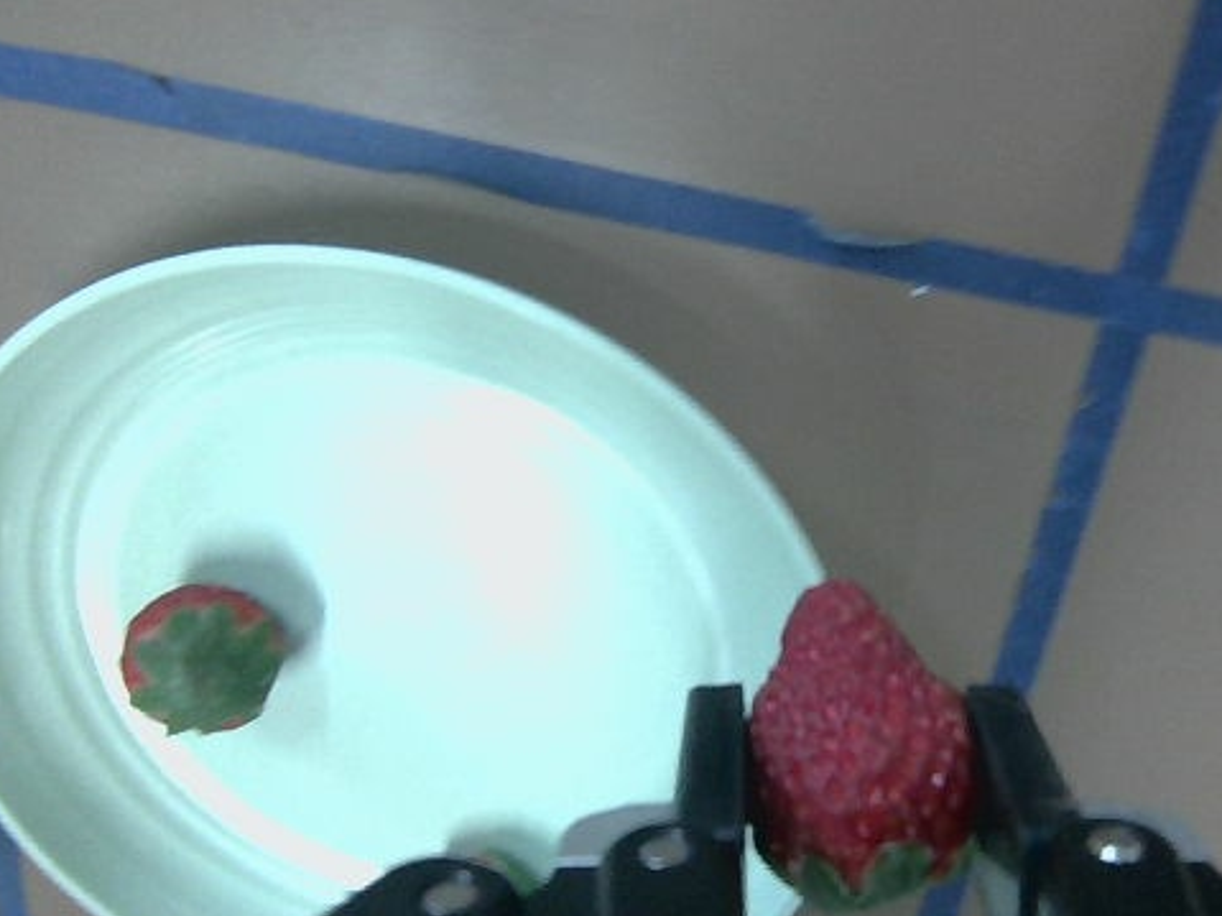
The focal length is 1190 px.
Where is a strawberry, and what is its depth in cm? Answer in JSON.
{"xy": [858, 736], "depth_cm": 14.1}
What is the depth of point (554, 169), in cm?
22.4
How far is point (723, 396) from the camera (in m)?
0.241
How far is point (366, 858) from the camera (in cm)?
29.1
